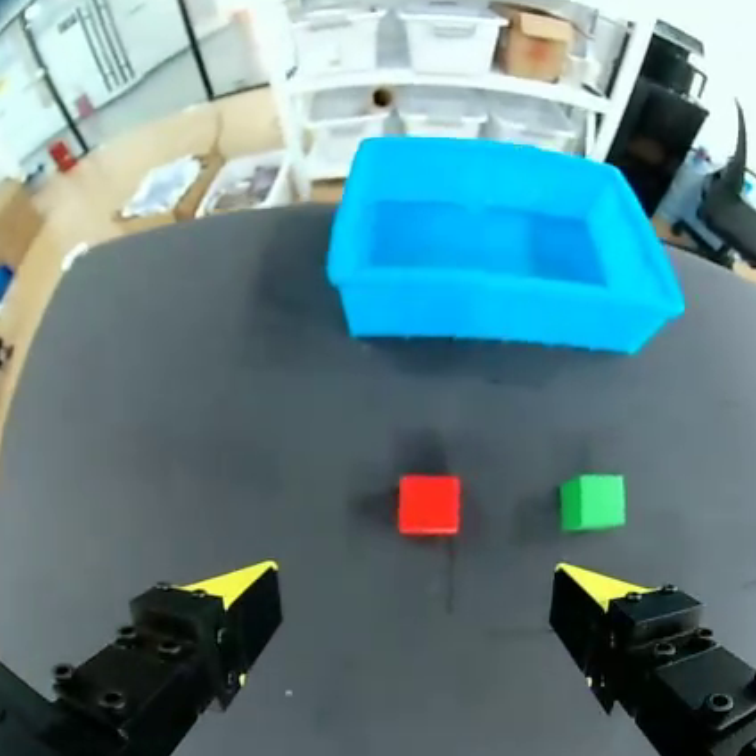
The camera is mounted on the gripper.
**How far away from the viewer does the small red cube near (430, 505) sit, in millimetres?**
Roughly 196 mm from the viewpoint.

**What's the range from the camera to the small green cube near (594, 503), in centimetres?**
Around 19.7 cm.

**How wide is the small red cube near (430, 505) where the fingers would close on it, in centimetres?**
I'd put it at 3.3 cm.

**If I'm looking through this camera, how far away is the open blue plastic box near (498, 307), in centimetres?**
Around 22.1 cm.

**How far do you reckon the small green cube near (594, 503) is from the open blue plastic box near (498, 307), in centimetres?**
I'd say 13.1 cm.

